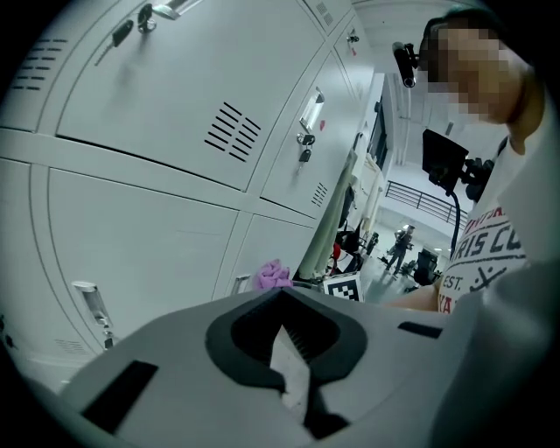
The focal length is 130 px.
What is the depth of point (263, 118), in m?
0.172
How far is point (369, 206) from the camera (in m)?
1.069
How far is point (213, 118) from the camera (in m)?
0.128
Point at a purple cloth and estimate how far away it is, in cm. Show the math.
Position in the image: (271, 276)
Opposite edges: (255, 276), (289, 271)
Size in pixels = sqrt((289 - 255)^2 + (276 - 271)^2) = 34 px
Actual size: about 7.4 cm
Depth = focal length * actual size / size in pixels = 130 * 7.4 / 34 = 28.3 cm
